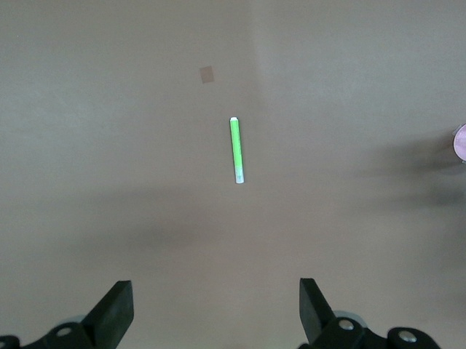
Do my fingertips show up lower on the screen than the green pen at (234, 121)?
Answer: yep
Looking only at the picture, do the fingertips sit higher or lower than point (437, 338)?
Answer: higher
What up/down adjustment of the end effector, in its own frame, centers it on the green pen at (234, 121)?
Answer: 137mm up
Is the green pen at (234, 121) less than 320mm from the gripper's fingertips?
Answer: nope
